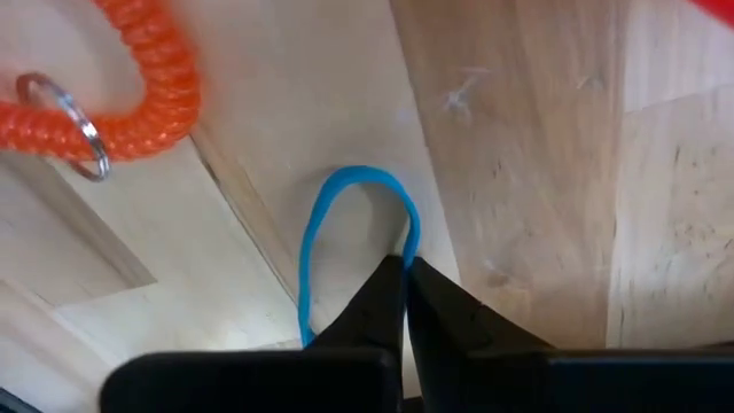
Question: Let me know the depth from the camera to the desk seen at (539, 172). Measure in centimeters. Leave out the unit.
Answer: 9.2

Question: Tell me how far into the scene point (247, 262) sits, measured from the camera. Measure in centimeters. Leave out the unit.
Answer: 11.0

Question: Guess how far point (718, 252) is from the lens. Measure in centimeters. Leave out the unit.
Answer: 11.0

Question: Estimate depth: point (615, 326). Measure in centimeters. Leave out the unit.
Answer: 13.0

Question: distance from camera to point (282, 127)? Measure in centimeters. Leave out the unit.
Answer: 8.3

